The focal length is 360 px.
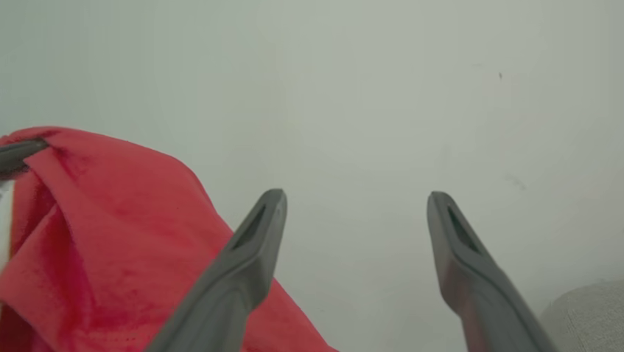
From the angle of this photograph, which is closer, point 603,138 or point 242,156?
point 603,138

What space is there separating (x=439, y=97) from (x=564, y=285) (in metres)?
0.375

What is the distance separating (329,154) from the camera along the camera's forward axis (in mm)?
606

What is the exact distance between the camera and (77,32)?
697 mm

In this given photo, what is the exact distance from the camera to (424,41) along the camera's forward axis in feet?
1.671

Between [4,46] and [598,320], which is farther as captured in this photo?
[4,46]

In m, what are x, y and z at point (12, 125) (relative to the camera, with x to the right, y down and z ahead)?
(-0.625, -0.106, 0.813)

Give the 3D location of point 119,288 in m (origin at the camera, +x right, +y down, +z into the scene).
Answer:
(-0.081, 0.048, 0.162)

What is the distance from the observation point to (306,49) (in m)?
0.571

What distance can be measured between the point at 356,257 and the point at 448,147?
25.5 cm

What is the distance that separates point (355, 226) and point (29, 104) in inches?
27.51

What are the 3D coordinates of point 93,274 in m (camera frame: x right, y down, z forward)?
(-0.092, 0.042, 0.163)

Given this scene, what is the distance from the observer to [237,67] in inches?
24.27

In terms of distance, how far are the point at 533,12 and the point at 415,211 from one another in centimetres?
34.0

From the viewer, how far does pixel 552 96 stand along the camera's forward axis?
1.543ft

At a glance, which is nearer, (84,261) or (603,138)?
(84,261)

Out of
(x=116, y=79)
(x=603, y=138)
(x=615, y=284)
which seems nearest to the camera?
(x=615, y=284)

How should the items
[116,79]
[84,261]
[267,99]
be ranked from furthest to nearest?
1. [116,79]
2. [267,99]
3. [84,261]

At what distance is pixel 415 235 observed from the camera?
59.6 cm

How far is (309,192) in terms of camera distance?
637 millimetres

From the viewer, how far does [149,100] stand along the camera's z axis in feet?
2.258

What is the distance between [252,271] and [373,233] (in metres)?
0.551

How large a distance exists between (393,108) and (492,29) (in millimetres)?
180
